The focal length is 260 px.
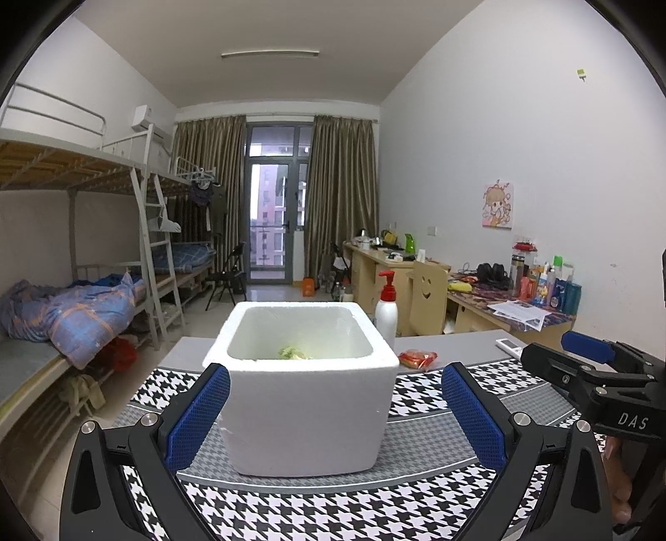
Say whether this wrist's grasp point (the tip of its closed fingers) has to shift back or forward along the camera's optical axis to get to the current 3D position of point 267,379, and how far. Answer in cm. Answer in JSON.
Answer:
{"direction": "forward", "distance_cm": 5.3}

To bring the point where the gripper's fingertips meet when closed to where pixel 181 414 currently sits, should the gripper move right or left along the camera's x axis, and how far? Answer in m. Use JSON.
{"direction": "left", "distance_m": 0.052}

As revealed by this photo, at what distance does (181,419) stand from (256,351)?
0.874ft

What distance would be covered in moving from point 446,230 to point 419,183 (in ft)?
2.29

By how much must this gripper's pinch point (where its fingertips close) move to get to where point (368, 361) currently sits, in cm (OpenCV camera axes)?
(2.7, 2.4, 7.2)

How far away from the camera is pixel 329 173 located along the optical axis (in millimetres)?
3381

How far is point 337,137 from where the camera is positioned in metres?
3.26

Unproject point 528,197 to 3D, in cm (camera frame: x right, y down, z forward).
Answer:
(106.2, -51.1, 104.7)

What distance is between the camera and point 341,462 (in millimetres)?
223

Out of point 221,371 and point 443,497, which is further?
point 443,497

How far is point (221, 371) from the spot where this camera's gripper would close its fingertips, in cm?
5.8

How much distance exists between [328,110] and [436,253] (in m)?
2.77

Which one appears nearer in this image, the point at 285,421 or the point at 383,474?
the point at 285,421

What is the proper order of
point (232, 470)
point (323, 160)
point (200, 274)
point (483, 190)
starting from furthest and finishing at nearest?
point (323, 160) > point (200, 274) > point (483, 190) > point (232, 470)

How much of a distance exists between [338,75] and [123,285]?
128.44 inches

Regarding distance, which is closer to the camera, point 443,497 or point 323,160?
point 443,497

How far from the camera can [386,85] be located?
2582 millimetres

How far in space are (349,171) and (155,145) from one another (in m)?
2.85

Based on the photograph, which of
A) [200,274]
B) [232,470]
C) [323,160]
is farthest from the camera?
[323,160]

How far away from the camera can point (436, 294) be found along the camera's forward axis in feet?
3.75

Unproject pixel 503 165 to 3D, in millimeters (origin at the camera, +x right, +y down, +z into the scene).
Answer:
(1041, -772, 1194)

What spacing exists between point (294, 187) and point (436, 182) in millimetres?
2185

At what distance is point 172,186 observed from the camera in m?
2.13

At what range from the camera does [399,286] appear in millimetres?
1786

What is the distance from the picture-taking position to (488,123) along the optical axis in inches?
48.26

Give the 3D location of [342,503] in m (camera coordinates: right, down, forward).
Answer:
(0.008, 0.216, 0.192)

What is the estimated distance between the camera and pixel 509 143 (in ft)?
3.58
